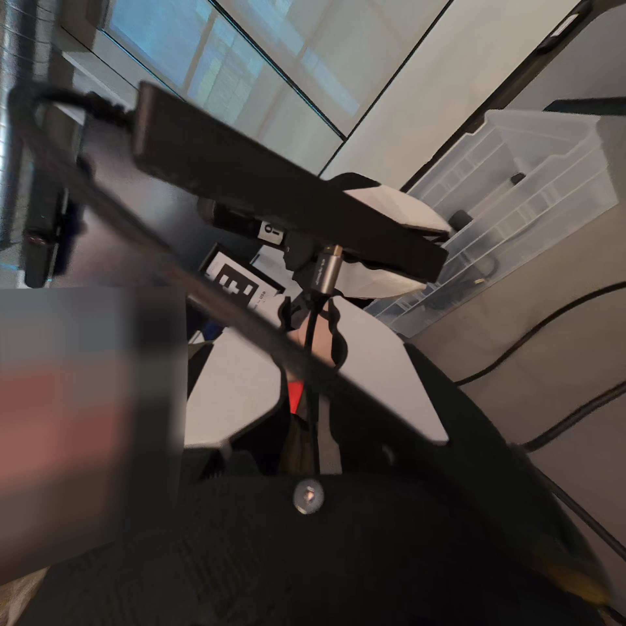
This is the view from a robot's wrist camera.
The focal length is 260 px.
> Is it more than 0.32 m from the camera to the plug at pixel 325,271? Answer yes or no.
No.
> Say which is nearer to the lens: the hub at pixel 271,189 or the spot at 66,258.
The hub at pixel 271,189.
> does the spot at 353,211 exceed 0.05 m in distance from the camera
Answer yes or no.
Yes.
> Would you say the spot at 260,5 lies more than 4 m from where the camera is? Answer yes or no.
No.
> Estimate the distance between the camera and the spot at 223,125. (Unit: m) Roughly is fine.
~0.1 m.
